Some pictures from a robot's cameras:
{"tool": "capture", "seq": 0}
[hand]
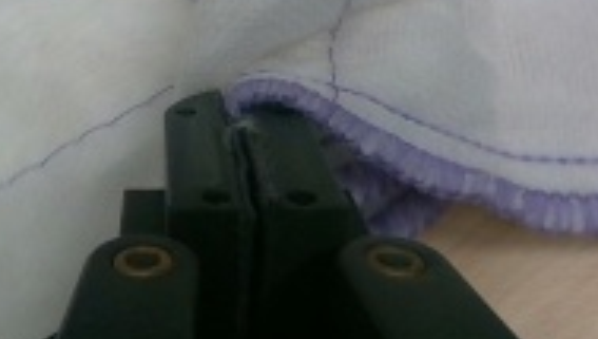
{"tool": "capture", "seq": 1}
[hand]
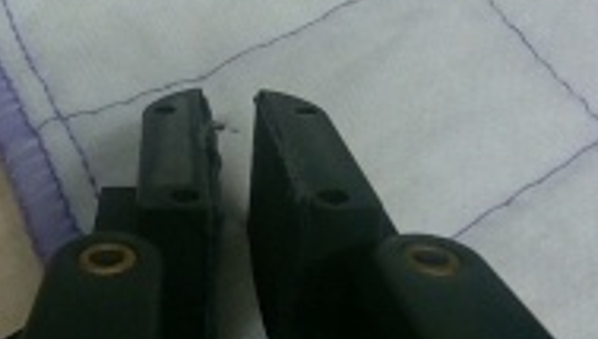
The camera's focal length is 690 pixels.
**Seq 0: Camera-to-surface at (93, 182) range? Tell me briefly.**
Maybe 99 millimeters.

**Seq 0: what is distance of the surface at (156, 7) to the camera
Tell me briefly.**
Looks like 114 millimeters.

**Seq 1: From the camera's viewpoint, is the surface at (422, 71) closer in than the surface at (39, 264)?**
No

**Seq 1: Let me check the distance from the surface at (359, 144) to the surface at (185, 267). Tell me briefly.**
Roughly 56 millimeters.

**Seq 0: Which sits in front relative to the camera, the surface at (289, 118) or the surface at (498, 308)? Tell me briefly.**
The surface at (289, 118) sits closer.

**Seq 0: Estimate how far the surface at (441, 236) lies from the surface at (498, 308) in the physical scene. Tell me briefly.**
I'd say 21 millimeters.

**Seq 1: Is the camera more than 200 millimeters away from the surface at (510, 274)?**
No

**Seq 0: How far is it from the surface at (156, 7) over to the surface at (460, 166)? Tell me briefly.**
Just about 54 millimeters.

